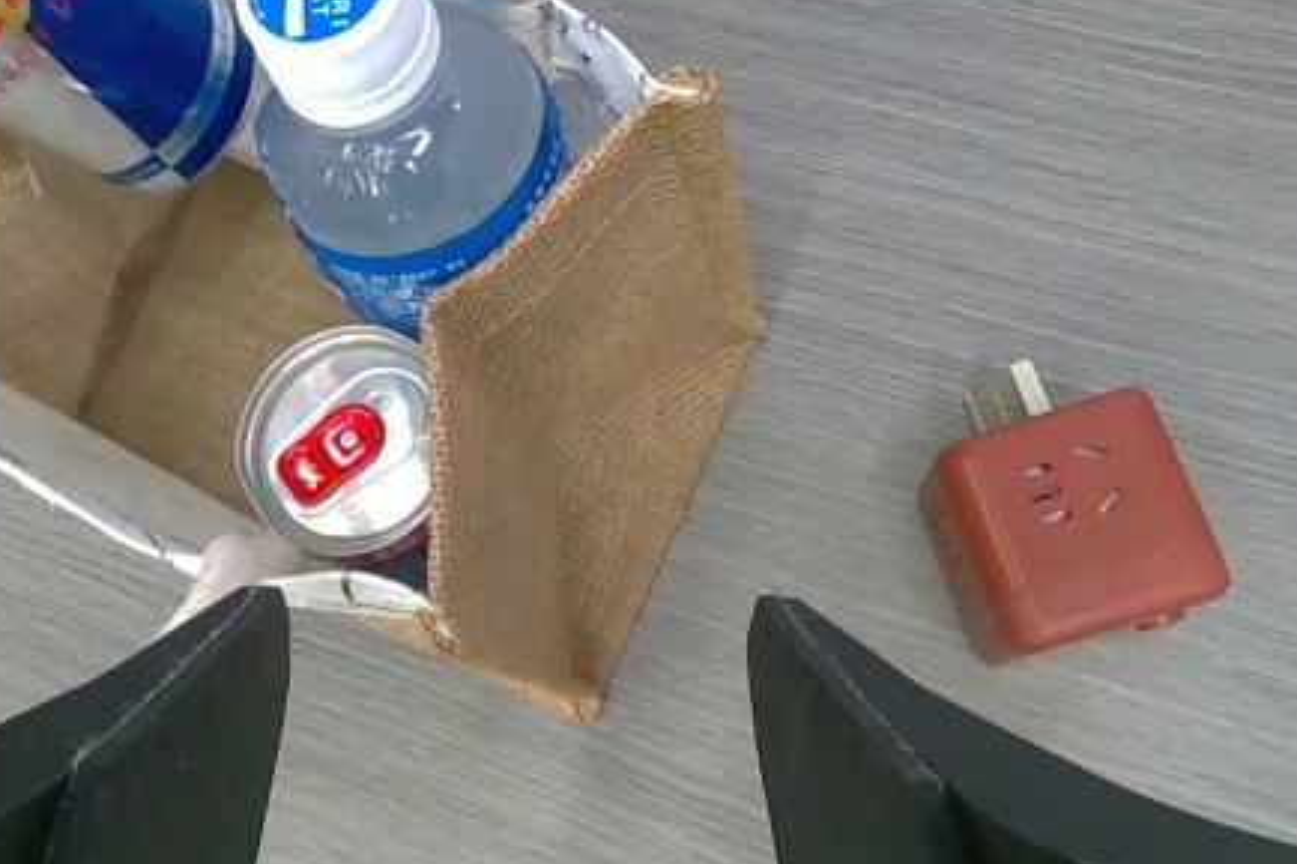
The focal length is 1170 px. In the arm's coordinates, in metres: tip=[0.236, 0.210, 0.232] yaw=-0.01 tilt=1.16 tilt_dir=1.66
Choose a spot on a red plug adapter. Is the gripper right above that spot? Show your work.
Red plug adapter: pixel (1065, 524)
Going straight down, the gripper lands at: (685, 733)
Offset right in the image ~ 0.102 m
Offset up in the image ~ 0.046 m
Image right, in the arm's axes = (cos(yaw), sin(yaw)) = (cos(-0.01), sin(-0.01)) = (1.000, -0.010)
Image up, in the arm's axes = (-sin(yaw), cos(yaw)) = (0.010, 1.000)
Move = offset right * image right + offset up * image up = 0.102 * (1.000, -0.010) + 0.046 * (0.010, 1.000) = (0.102, 0.045) m
Target = tip + move = (0.236, 0.210) + (0.102, 0.045) = (0.338, 0.255) m
Distance to move = sqrt(0.102**2 + 0.045**2) = 0.111 m
Lined up (within 0.02 m)? 0.111 >= 0.02, so no
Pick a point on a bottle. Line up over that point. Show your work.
Bottle: pixel (407, 127)
Going straight down, the gripper lands at: (685, 733)
Offset right in the image ~ -0.027 m
Offset up in the image ~ 0.094 m
Image right, in the arm's axes = (cos(yaw), sin(yaw)) = (cos(-0.01), sin(-0.01)) = (1.000, -0.010)
Image up, in the arm's axes = (-sin(yaw), cos(yaw)) = (0.010, 1.000)
Move = offset right * image right + offset up * image up = -0.027 * (1.000, -0.010) + 0.094 * (0.010, 1.000) = (-0.026, 0.094) m
Target = tip + move = (0.236, 0.210) + (-0.026, 0.094) = (0.210, 0.304) m
Distance to move = sqrt((-0.026)**2 + 0.094**2) = 0.098 m
Lined up to begin with (within 0.02 m)? 0.098 >= 0.02, so no
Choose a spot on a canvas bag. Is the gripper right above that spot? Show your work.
Canvas bag: pixel (85, 330)
Going straight down, the gripper lands at: (685, 733)
Offset right in the image ~ -0.178 m
Offset up in the image ~ 0.122 m
Image right, in the arm's axes = (cos(yaw), sin(yaw)) = (cos(-0.01), sin(-0.01)) = (1.000, -0.010)
Image up, in the arm's axes = (-sin(yaw), cos(yaw)) = (0.010, 1.000)
Move = offset right * image right + offset up * image up = -0.178 * (1.000, -0.010) + 0.122 * (0.010, 1.000) = (-0.177, 0.124) m
Target = tip + move = (0.236, 0.210) + (-0.177, 0.124) = (0.059, 0.334) m
Distance to move = sqrt((-0.177)**2 + 0.124**2) = 0.216 m
Lined up (within 0.02 m)? 0.216 >= 0.02, so no
